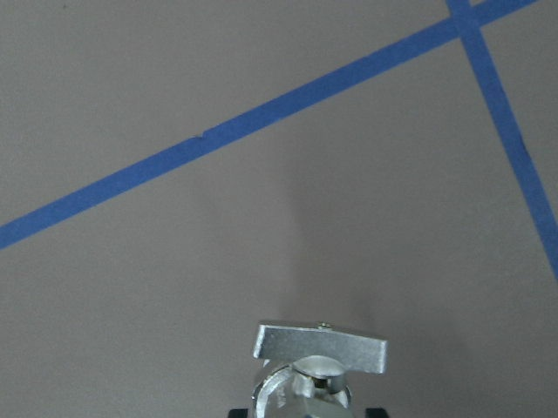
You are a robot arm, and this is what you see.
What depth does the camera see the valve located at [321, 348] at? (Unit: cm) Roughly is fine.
It's roughly 15 cm from the lens.
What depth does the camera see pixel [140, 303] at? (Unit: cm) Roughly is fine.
It's roughly 22 cm from the lens.
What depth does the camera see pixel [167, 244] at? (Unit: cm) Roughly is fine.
It's roughly 21 cm from the lens.
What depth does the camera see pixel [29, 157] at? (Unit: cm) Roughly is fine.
It's roughly 21 cm from the lens.
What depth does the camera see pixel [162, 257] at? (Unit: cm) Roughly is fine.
It's roughly 21 cm from the lens.
